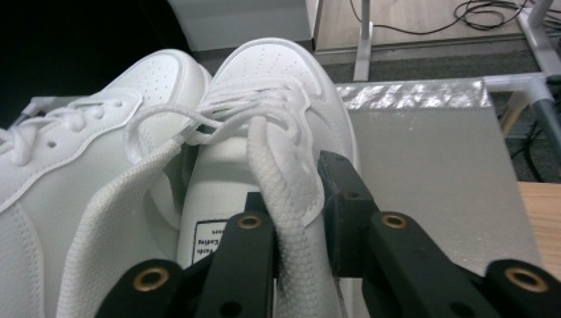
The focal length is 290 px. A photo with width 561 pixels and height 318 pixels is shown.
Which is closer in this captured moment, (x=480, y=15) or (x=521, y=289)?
(x=521, y=289)

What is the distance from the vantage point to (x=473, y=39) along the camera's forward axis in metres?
1.402

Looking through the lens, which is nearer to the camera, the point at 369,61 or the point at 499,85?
the point at 499,85

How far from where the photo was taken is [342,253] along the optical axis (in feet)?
0.248

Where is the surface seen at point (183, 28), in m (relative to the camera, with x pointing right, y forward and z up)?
(-0.548, 1.624, 0.736)

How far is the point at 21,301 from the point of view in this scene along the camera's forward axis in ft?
0.296

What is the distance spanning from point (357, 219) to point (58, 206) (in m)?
0.105

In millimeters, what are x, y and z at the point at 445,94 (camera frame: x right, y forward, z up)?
(117, 203, 45)

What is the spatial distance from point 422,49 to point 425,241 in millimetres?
1639

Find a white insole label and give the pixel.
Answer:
[211,241]

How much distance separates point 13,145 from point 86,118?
0.034 metres

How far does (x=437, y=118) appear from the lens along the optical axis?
19.5 centimetres

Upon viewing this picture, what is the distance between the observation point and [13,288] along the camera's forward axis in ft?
0.292

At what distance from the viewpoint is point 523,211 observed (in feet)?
0.494

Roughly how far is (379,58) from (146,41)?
3.669 ft

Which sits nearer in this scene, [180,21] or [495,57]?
[495,57]

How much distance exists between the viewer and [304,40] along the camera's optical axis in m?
1.581

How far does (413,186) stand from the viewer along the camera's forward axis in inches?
6.85

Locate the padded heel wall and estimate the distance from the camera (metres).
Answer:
(291, 199), 0.078 metres
